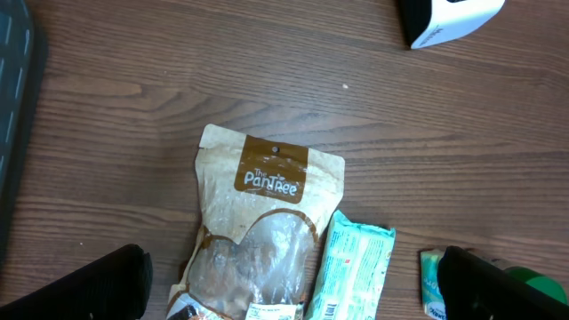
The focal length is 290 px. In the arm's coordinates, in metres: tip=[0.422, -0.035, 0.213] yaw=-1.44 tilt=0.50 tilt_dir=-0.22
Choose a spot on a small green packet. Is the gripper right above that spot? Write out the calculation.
Small green packet: at (433, 302)
Where the gripper would land: (249, 197)
Error right in the picture: about 0.210 m
Error up in the picture: about -0.123 m
Picture right, in the arm's axes = (cos(yaw), sin(yaw)) = (cos(-1.44), sin(-1.44)) = (0.130, -0.991)
Picture up, in the arm's axes = (-sin(yaw), cos(yaw)) = (0.991, 0.130)
Move = error right * picture right + error up * picture up = 0.210 * (0.130, -0.991) + (-0.123) * (0.991, 0.130) = (-0.095, -0.224) m
Target = tip + move = (0.422, -0.035) + (-0.095, -0.224) = (0.327, -0.259) m
Distance to move = sqrt((-0.095)^2 + (-0.224)^2) = 0.243 m
Lined up (within 0.02 m)? 0.243 >= 0.02, so no
